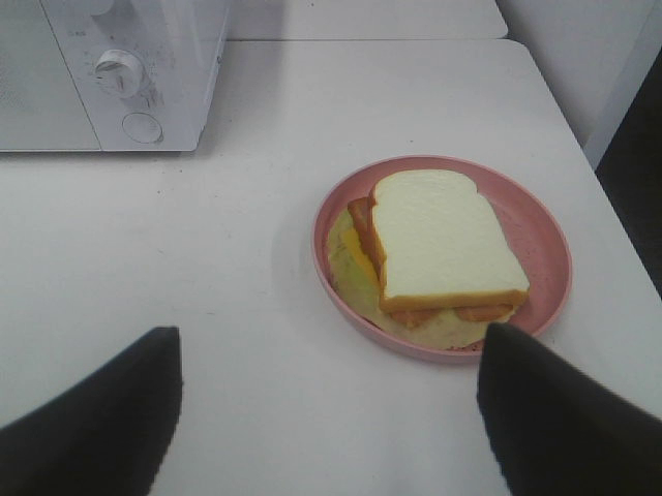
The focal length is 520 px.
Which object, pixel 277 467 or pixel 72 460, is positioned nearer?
pixel 72 460

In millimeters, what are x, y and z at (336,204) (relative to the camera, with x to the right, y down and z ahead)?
(6, -22, 463)

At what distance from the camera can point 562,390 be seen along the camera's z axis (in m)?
0.088

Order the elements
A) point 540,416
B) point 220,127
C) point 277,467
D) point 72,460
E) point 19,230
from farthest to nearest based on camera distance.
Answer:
point 220,127 → point 19,230 → point 277,467 → point 540,416 → point 72,460

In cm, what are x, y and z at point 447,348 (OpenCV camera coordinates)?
(8.6, 9.0, 38.3)

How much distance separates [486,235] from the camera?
1.329 feet

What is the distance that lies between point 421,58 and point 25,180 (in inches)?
18.72

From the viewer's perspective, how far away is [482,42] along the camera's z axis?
0.692m

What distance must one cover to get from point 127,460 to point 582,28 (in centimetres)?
64.5

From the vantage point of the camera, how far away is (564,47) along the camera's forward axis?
62.5 cm

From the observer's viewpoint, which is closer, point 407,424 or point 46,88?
point 407,424

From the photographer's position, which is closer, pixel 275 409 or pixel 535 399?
pixel 535 399

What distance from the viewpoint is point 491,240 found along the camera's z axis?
40.2 centimetres

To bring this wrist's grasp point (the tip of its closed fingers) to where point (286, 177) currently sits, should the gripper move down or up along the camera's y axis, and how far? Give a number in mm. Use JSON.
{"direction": "up", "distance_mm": 82}

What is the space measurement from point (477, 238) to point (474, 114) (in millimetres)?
237

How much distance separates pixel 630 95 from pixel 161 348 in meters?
0.580

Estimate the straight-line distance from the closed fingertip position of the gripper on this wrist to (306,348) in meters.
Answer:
0.279

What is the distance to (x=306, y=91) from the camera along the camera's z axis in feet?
2.027

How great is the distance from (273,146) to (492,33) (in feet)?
1.210

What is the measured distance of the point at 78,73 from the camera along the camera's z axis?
45.2 centimetres

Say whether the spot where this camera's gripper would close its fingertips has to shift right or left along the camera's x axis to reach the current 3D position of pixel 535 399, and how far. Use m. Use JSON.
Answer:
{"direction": "right", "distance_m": 0.037}

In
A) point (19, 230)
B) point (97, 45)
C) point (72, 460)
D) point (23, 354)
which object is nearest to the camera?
point (72, 460)

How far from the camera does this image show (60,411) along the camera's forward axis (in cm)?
8.0

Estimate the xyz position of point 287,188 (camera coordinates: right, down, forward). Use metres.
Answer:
(-0.043, -0.039, 0.507)

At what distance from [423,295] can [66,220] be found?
0.332 meters

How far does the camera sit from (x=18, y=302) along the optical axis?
41.9 cm

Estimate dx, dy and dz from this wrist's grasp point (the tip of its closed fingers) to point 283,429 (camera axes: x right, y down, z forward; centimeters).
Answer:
(-3.2, 10.6, 23.2)
